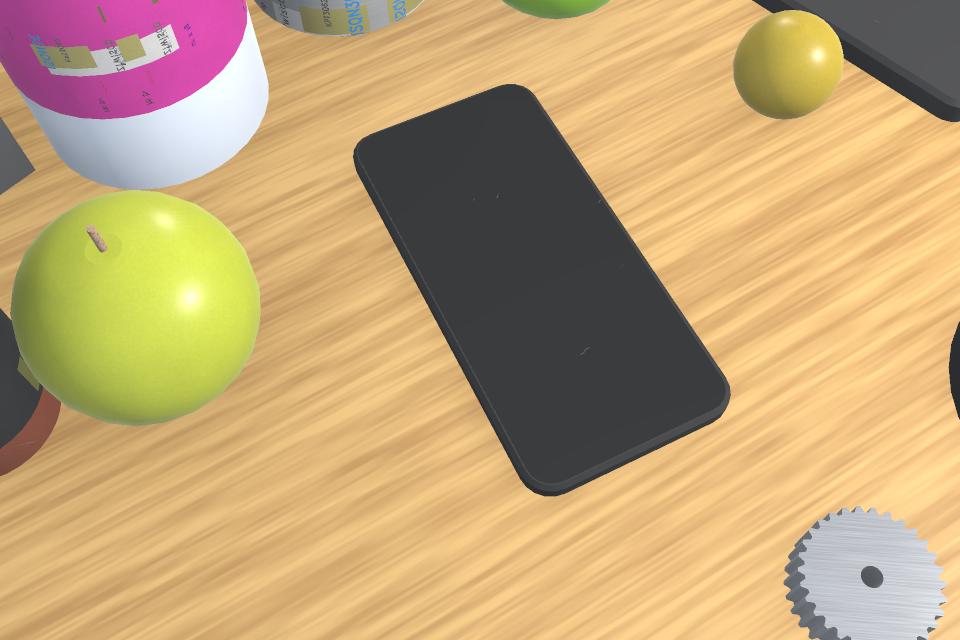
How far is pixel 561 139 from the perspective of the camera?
0.367 m

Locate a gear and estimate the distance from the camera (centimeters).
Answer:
(870, 561), 28.1 centimeters

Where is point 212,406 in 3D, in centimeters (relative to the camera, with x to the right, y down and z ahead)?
(-8.9, 2.9, 32.4)

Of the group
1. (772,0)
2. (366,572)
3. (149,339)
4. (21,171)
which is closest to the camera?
(149,339)

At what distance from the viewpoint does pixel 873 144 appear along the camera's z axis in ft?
1.230

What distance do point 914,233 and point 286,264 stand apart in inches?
8.98

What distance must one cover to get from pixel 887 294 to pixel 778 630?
12.7cm

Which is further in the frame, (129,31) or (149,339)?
(129,31)

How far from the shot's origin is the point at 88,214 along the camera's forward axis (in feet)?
0.927

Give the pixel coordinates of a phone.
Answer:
[538, 289]

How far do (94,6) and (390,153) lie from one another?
4.49 inches

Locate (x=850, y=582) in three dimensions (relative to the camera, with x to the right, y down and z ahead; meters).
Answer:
(0.106, 0.075, 0.279)

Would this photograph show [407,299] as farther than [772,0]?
No

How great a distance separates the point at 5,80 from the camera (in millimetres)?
395

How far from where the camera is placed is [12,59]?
317 mm

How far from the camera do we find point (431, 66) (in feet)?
1.301

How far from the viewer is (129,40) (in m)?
0.307

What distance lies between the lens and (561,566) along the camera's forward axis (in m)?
0.297

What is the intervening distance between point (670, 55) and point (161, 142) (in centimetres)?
20.3
